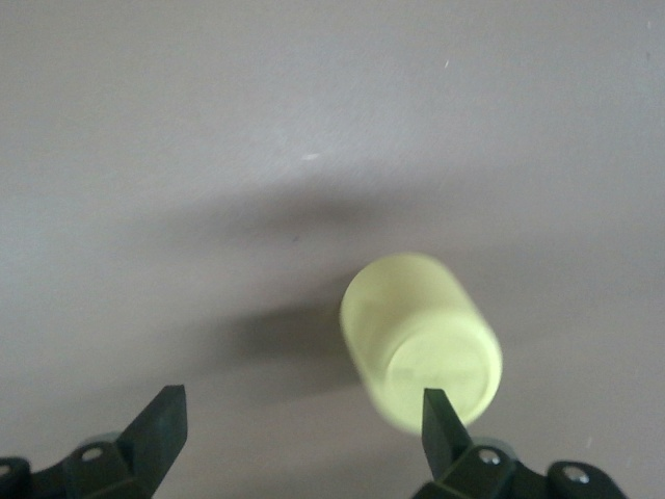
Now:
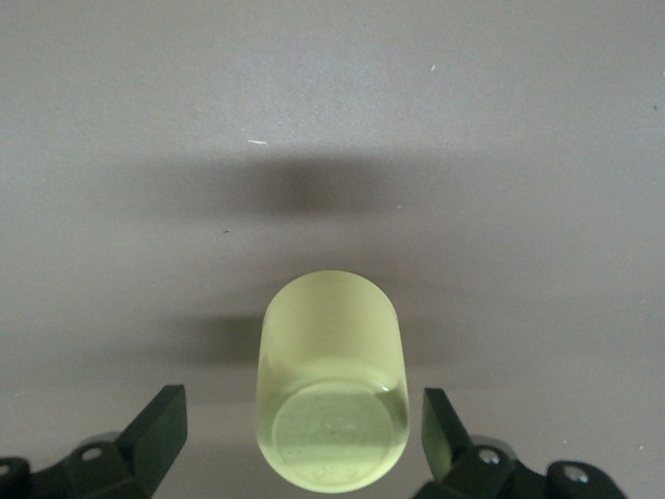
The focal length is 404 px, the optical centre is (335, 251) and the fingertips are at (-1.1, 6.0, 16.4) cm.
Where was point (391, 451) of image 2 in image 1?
[488, 388]
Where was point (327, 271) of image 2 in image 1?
[390, 257]
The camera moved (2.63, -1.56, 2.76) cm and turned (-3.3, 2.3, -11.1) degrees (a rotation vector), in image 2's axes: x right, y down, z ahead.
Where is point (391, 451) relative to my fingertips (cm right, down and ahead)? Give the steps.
Match in image 1: (488, 388)
Lens distortion: small
Corrected for the turn = (488, 388) rotated by (3.3, -2.3, 11.1) degrees = (441, 385)
Parallax in y = 385 - 451 = -66 px
Pixels from centre = 385 - 251 = 134 px
Depth = (focal length * move down - pixels from centre * move ahead) / parallax = (404 * (-1.56) - 134 * 2.76) / (-66) = (-630.24 - 369.84) / (-66) = -1000.08 / (-66) = 15.2 cm
Right of the camera = (x - centre x) * depth / focal length = (391 - 335) * 15.2 / 404 = 2.1 cm
Down from the camera = (y - centre y) * depth / focal length = (451 - 251) * 15.2 / 404 = 7.5 cm
Offset = (right, down, depth) - fingertips = (2.1, 7.5, 15.2) - (-1.1, 6.0, 16.4) = (3.2, 1.5, -1.2) cm
Between the fingers? maybe
